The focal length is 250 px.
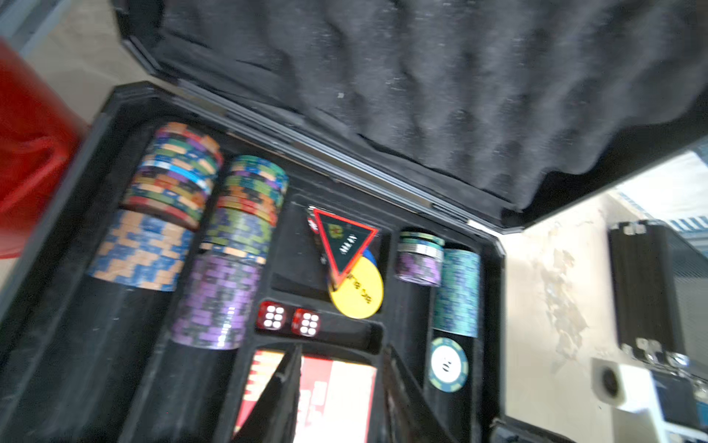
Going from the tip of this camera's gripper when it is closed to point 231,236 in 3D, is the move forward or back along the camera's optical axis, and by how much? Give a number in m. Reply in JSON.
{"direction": "forward", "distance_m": 0.047}

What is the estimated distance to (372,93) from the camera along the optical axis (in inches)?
5.88

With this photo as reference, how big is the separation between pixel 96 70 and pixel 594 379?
2.043 ft

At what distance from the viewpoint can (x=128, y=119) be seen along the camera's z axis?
135 millimetres

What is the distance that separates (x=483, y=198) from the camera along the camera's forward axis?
0.209 m

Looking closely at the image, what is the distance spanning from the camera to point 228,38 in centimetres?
12.8

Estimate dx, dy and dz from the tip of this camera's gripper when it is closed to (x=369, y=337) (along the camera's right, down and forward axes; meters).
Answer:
(0.021, 0.041, 0.103)

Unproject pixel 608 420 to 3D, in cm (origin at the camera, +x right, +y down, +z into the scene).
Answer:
(36.9, 26.5, 34.3)

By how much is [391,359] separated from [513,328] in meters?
0.297

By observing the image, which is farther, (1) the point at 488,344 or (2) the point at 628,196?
(2) the point at 628,196

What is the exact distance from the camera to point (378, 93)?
0.490 feet

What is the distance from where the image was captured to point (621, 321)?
0.390 meters

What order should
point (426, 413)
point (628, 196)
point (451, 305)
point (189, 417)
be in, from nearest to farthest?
1. point (426, 413)
2. point (189, 417)
3. point (451, 305)
4. point (628, 196)

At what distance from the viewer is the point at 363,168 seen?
0.582 ft

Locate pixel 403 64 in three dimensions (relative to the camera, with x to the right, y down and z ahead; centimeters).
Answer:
(3.4, -7.8, 13.7)

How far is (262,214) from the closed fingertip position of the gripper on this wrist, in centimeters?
9.3

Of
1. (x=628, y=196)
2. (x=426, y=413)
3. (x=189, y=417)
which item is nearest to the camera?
(x=426, y=413)

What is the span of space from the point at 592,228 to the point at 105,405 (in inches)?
24.63

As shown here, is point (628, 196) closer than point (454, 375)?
No

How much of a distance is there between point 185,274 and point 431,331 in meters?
0.193

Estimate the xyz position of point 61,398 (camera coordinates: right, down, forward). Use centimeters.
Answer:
(-13.7, 8.4, 12.0)

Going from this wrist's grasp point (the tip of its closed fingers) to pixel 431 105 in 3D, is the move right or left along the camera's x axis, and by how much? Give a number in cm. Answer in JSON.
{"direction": "right", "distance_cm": 5.5}

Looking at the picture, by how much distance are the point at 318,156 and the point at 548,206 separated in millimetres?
197

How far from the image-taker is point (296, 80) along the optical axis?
0.144 meters

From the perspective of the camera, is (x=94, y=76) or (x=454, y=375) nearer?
(x=94, y=76)

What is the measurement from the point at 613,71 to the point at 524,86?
41 mm

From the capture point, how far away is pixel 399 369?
0.255ft
